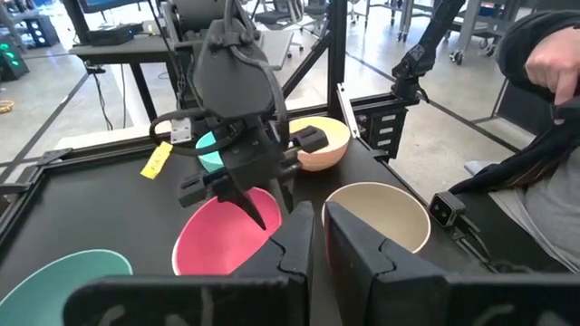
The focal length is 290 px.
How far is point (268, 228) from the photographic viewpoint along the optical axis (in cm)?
41.0

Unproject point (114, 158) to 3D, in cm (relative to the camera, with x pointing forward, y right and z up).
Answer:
(69.7, -42.5, 1.7)

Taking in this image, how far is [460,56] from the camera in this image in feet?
12.756

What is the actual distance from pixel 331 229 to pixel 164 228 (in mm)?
495

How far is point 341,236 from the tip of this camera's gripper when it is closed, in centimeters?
2.9

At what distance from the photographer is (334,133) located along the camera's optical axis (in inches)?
25.77

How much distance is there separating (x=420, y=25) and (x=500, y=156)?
368.9 cm

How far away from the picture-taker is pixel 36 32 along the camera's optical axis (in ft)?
15.619

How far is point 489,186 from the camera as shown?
0.568 metres

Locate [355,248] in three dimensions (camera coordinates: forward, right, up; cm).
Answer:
(7.0, 1.5, -2.0)

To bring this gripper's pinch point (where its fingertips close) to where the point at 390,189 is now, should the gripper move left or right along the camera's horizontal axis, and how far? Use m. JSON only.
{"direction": "right", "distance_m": 0.146}

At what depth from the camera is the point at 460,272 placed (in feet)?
1.388

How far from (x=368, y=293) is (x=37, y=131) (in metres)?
3.537

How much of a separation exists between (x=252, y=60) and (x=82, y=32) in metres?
1.211

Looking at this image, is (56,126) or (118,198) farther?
(56,126)

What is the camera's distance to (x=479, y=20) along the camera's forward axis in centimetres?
420.4

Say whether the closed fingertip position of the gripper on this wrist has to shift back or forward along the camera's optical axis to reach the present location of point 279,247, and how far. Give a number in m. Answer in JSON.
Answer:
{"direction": "back", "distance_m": 0.040}

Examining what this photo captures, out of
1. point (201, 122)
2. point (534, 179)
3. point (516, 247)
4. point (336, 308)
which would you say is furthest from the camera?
point (201, 122)

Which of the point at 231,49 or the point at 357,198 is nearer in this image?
the point at 231,49

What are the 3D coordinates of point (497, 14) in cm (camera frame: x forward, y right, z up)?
(419.0, 297.1, 219.7)

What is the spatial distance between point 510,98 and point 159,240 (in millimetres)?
2978

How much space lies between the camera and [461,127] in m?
2.560

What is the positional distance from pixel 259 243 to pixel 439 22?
26.96 inches

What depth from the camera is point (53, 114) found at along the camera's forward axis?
297.1 centimetres

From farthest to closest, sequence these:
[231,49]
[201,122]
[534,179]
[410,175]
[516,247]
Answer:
[410,175] → [201,122] → [534,179] → [516,247] → [231,49]

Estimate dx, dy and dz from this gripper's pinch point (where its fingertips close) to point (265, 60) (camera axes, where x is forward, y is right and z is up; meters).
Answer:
(0.138, -0.033, 0.108)
